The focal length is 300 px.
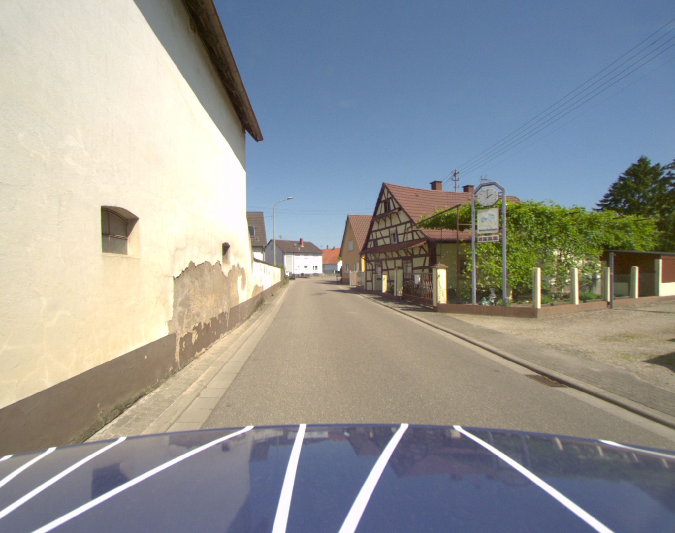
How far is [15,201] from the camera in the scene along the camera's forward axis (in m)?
1.81

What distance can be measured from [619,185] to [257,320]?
5821 centimetres

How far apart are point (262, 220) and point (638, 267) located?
33.1 meters

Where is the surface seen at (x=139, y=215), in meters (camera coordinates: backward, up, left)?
(-3.26, 0.59, 2.32)

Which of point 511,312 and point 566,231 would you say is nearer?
point 511,312

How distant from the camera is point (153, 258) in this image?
3.52 m

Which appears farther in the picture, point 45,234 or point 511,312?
point 511,312

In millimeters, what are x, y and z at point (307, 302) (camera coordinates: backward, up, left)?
(-15733, -1910, 1708)

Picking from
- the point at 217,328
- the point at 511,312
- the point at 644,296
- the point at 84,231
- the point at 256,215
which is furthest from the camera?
the point at 256,215

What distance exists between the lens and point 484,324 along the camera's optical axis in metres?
9.41

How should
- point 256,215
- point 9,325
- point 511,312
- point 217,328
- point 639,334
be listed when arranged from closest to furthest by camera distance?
1. point 9,325
2. point 217,328
3. point 639,334
4. point 511,312
5. point 256,215

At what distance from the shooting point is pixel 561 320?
966 centimetres

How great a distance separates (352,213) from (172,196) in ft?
110

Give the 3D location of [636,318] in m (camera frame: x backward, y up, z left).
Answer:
(-10.27, -1.61, -8.99)

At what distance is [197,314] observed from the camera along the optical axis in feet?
16.2

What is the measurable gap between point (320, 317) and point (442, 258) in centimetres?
932

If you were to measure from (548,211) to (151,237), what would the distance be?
14.5m

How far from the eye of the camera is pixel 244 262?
8.61 meters

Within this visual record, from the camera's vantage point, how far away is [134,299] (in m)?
3.10

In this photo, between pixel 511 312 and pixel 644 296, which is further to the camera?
pixel 644 296

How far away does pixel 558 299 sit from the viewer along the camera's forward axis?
1349 cm

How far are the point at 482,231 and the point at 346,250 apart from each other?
27.2 m

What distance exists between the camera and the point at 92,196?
253cm
